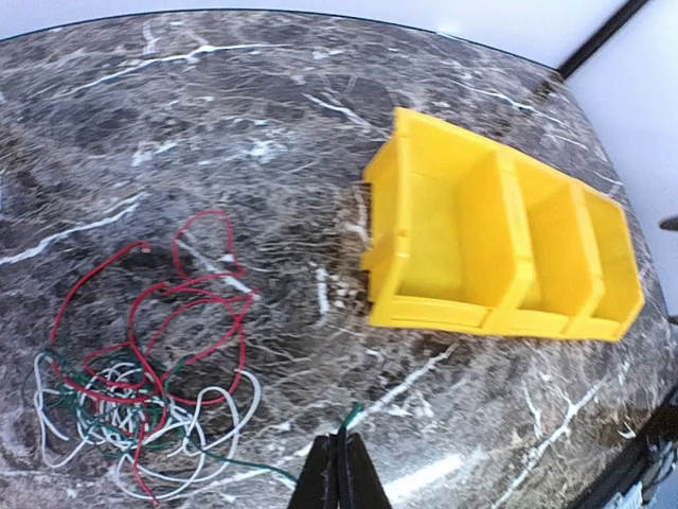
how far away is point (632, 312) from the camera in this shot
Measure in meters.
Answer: ~0.340 meters.
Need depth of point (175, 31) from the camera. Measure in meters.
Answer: ~0.354 meters.
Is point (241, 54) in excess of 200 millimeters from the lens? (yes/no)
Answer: Yes.
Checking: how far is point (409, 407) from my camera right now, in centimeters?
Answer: ~28.6 centimeters.
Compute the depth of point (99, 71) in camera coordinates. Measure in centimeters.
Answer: ~30.7 centimeters.
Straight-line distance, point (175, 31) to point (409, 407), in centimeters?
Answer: ~47.9 centimeters.
